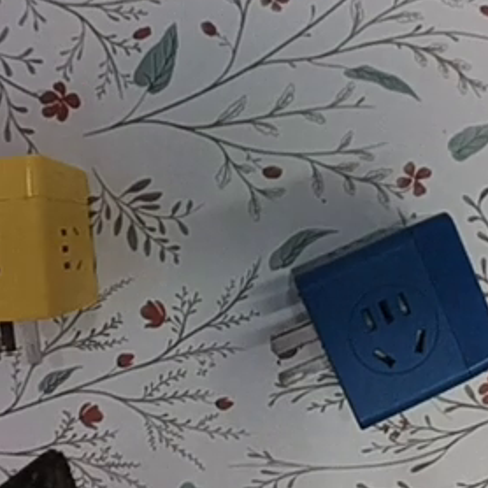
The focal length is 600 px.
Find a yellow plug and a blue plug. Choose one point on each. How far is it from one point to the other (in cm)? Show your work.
Yellow plug: pixel (2, 241), depth ≈ 18.8 cm
Blue plug: pixel (395, 304), depth ≈ 19.8 cm
Gap across the image ≈ 13.8 cm
Depth gap = 19.8 - 18.8 = 1.0 cm
Straight-line distance = √(gap across the image² + depth gap²) = √(13.8² + 1.0²) = 13.8 cm
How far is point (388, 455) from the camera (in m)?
0.252
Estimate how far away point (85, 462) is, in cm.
23.9
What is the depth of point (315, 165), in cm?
26.0
